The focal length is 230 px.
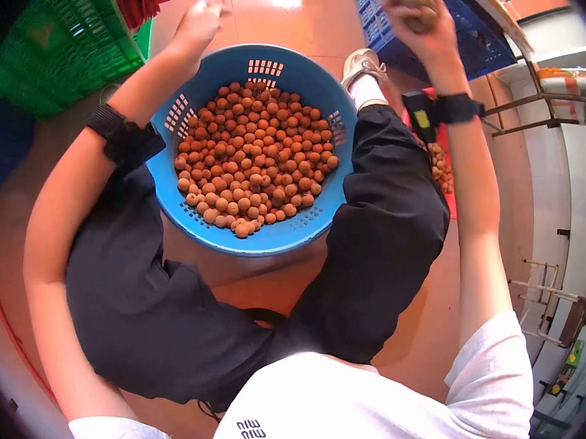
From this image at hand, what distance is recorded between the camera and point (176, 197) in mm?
335

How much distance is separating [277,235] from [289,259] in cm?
10.5

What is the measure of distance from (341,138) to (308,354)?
383 mm

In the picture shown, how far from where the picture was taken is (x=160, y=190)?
301 mm

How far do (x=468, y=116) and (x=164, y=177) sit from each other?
0.436m

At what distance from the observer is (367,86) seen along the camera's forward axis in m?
0.398

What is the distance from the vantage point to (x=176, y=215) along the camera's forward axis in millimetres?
311

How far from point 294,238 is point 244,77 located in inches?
13.09

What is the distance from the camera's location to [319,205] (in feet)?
1.356

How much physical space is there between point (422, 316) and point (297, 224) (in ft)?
1.833

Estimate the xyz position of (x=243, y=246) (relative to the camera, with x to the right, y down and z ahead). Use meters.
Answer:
(-0.078, 0.042, 0.346)

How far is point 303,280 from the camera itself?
471mm

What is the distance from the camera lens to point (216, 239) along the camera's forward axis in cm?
34.2

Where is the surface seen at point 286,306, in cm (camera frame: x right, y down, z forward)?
(-1.4, 18.7, 45.9)

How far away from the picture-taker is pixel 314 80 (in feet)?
1.206

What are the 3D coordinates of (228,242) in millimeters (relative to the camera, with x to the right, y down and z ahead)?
(-102, 37, 345)

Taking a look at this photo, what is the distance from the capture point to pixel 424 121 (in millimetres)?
219
